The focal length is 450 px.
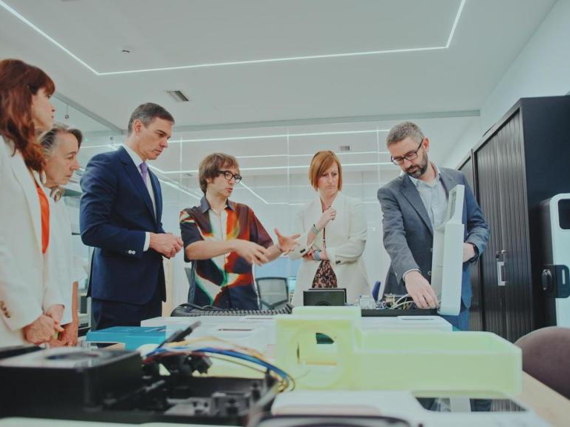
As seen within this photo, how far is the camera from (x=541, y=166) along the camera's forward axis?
2906 mm

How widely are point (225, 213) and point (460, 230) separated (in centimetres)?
128

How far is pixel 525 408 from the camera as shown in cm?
77

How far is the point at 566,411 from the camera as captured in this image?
2.58ft

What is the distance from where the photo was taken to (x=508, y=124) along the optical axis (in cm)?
332

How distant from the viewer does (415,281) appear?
173 cm

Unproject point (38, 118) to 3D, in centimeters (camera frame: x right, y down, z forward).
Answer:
(-80, -31, 145)

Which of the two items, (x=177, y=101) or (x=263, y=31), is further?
(x=177, y=101)

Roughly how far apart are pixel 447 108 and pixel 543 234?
294 cm

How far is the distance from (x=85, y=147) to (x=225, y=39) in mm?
2647

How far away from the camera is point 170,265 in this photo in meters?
6.46

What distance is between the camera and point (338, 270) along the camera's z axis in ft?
8.97

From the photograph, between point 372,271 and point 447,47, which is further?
point 372,271

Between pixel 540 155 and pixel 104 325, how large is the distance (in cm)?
272

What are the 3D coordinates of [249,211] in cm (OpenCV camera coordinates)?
(-20, -1, 253)

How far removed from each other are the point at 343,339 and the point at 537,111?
108 inches

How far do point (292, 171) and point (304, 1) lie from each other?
11.3 feet

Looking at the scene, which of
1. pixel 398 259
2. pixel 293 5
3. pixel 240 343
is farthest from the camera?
pixel 293 5

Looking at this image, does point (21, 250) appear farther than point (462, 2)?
No

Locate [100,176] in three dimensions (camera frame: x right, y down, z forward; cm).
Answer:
(-78, -15, 188)

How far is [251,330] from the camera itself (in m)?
1.30

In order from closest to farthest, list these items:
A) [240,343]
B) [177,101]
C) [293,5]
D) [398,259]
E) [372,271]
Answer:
[240,343], [398,259], [293,5], [177,101], [372,271]

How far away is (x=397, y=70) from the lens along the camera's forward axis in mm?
4307
